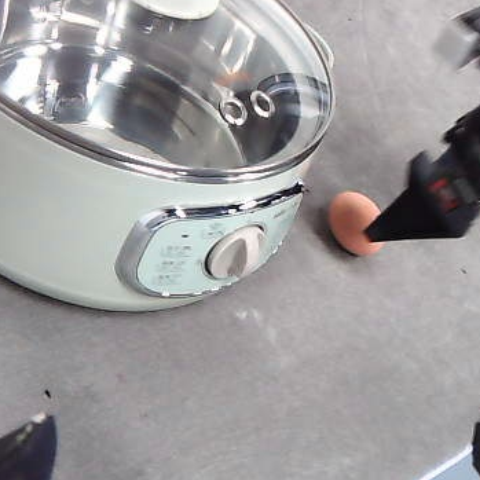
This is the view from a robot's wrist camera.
Which direction, left or right, would the knob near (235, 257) need to go to end up on the other side of the egg near (355, 211) as seen by the camera? right
In a depth map coloured red for near and blue for far, would the knob be bluer than the egg near (355, 211)? no
From the camera's view, to which side is the lid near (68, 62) displaced from the gripper, right or left? left
After rotating the image 180 degrees, does the lid appear to the left of the knob? no
If a marble started at the egg near (355, 211) and rolled straight toward the left edge of the photo, would it cross the photo's centre line? yes
If the gripper traveled in a straight line from the camera to each object, which trip would be shorter, the knob or the egg near (355, 211)? the knob
